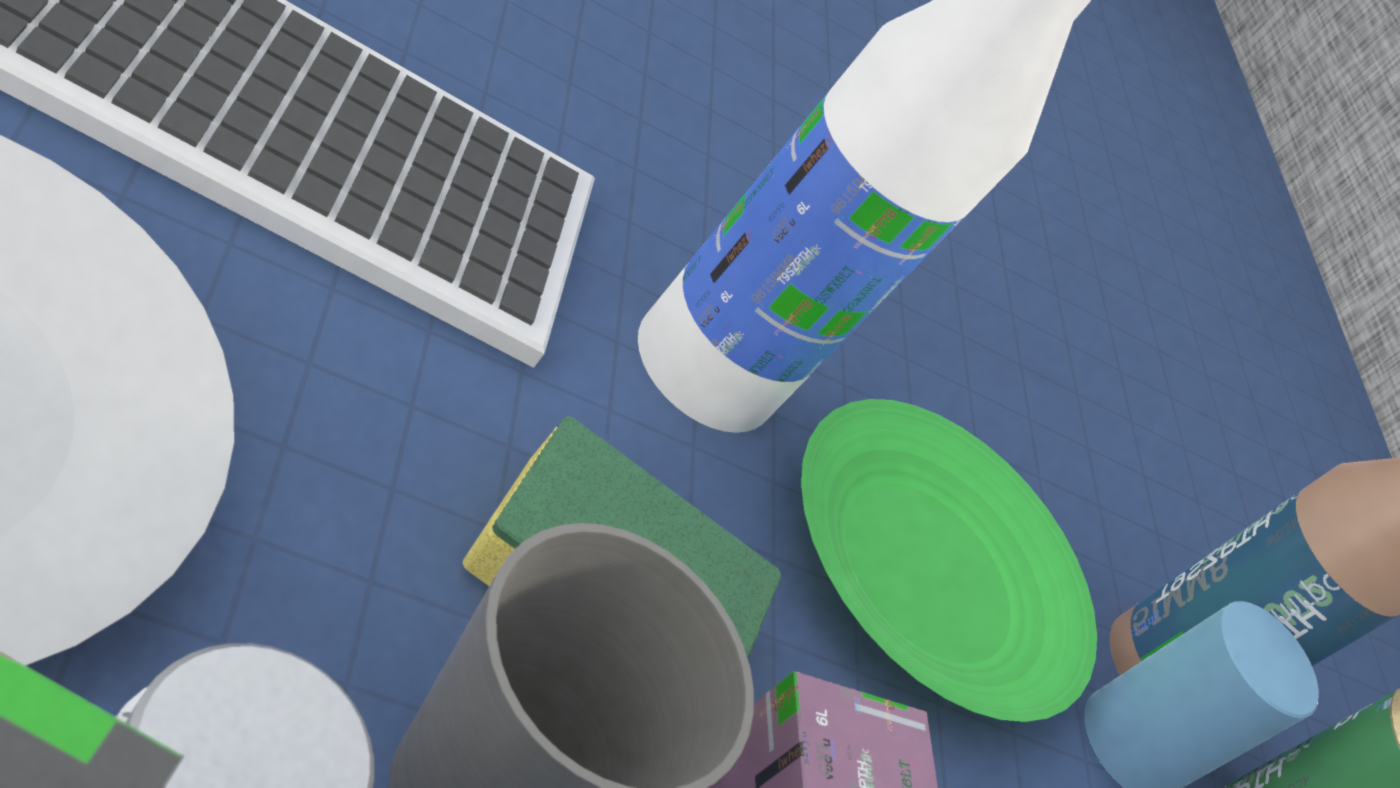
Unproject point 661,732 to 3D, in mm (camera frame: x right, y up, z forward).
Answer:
(-12, -109, 479)

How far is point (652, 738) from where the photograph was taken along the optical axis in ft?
1.58

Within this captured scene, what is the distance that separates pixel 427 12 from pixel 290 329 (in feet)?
0.80

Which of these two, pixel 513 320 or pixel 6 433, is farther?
pixel 513 320

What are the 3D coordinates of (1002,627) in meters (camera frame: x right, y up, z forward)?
(0.143, -0.110, 0.700)

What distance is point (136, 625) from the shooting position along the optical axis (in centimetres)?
47.0

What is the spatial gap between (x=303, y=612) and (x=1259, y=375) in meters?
0.74

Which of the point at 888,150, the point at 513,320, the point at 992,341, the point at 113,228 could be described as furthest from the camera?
the point at 992,341

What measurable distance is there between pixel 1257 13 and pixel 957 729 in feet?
3.34

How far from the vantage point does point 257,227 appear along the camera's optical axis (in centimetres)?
60.0

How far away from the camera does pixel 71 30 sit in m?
0.58

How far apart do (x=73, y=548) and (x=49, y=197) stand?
0.14 m

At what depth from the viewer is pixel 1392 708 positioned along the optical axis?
25.38 inches

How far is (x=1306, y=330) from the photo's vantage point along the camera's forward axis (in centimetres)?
111.7

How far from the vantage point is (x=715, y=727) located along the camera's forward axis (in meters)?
0.46

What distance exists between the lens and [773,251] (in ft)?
2.02

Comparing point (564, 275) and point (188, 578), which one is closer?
point (188, 578)
